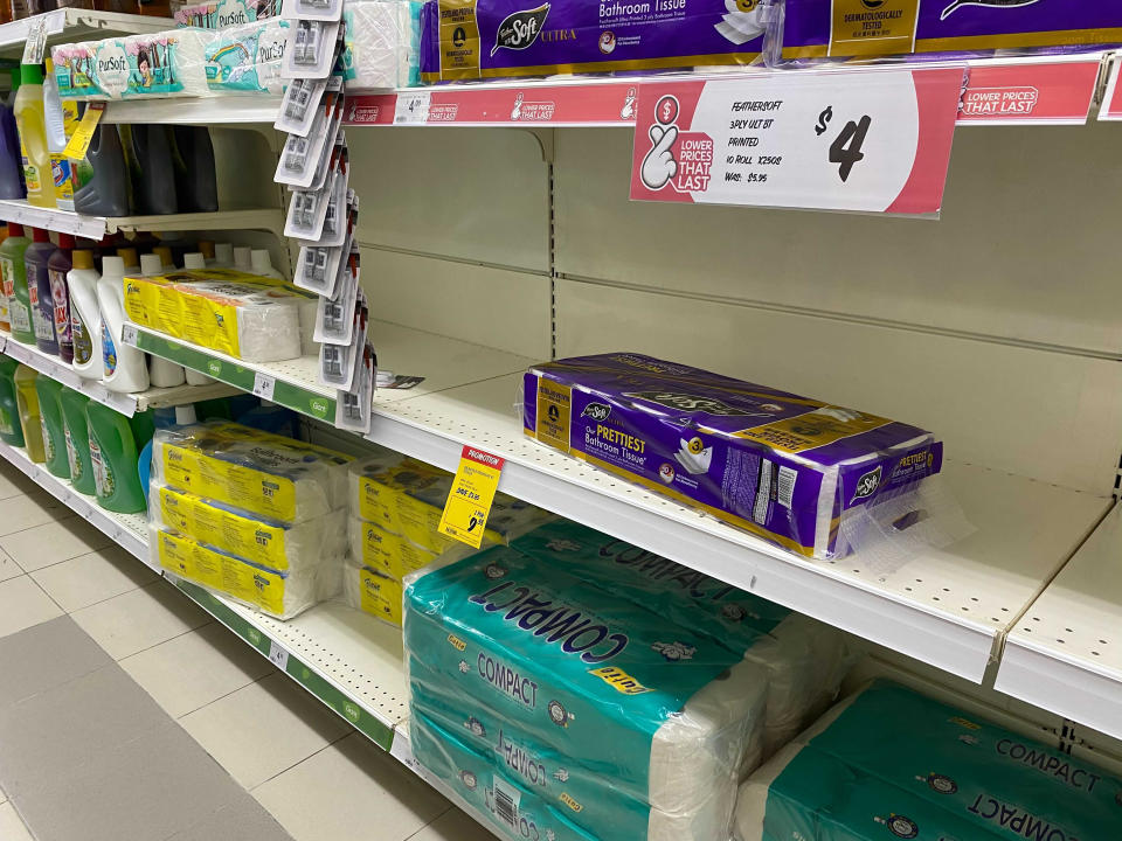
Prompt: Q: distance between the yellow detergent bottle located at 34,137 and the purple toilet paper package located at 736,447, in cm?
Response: 163 cm.

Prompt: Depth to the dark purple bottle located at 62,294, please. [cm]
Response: 218 cm.

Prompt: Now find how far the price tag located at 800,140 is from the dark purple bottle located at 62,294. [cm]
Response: 163 cm.

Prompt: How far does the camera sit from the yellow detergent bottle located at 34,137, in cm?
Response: 214 cm.

